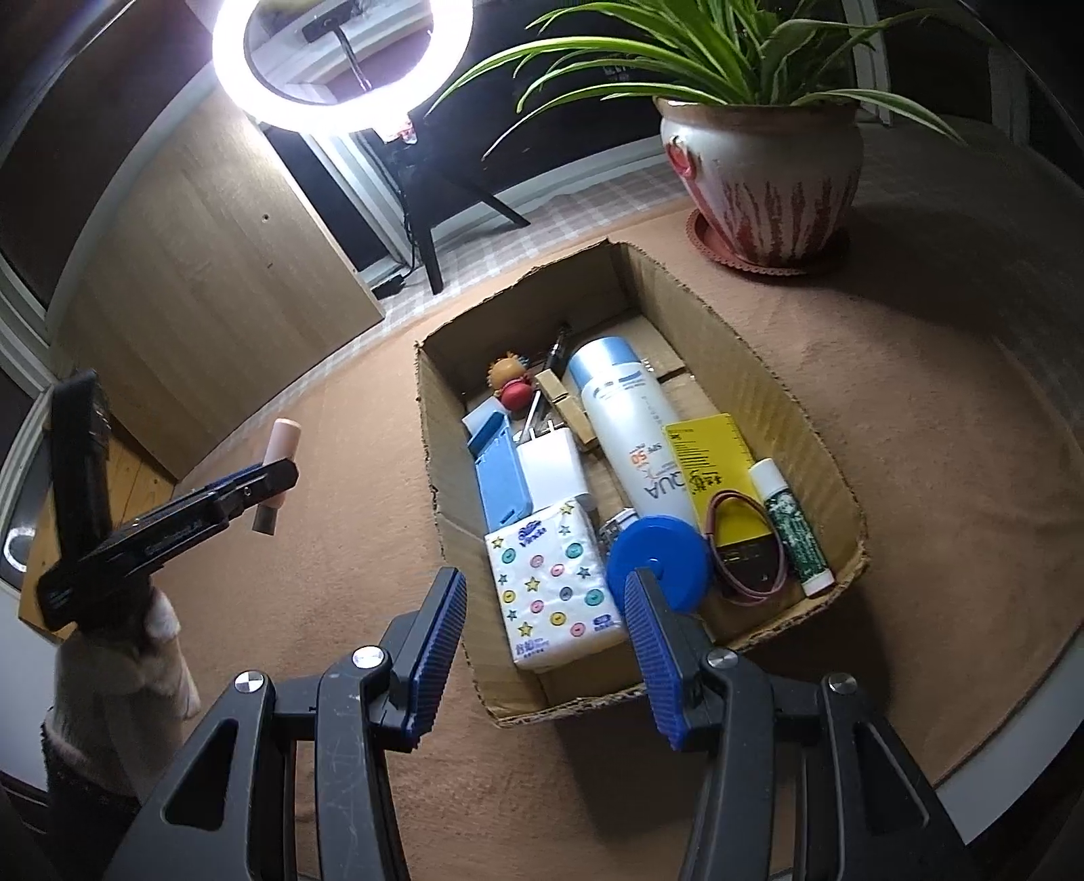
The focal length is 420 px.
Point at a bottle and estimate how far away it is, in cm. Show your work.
Position in the image: (627, 405)
Edges: (604, 453), (677, 420)
Size in the image = √((677 - 604)² + (453 - 420)²) = 80 px
True size ≈ 4.3 cm
Depth = focal length × true size / size in the image = 420 × 4.3 / 80 = 22.6 cm
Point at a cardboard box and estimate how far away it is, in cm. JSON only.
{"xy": [608, 289], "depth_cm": 29.1}
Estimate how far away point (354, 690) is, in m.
0.066
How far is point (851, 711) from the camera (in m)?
0.053
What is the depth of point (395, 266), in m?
0.533
